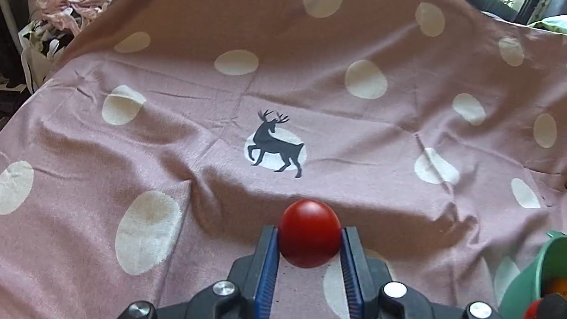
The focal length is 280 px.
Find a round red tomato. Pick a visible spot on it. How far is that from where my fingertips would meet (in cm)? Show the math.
Where the fingertips would meet: pixel (312, 238), depth ≈ 13.1 cm
Round red tomato: pixel (310, 239), depth ≈ 10.9 cm
Forward = object depth - fingertip depth = 10.9 - 13.1 = -2.2 cm
Right of the fingertips ≈ -0.1 cm
Down from the fingertips ≈ -0.5 cm
Distance = sqrt(forward^2 + right^2 + down^2) = sqrt((-2.2)^2 + (-0.1)^2 + (-0.5)^2) = 2.3 cm
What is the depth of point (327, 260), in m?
0.115
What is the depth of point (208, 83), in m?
0.354
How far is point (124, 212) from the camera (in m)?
0.197
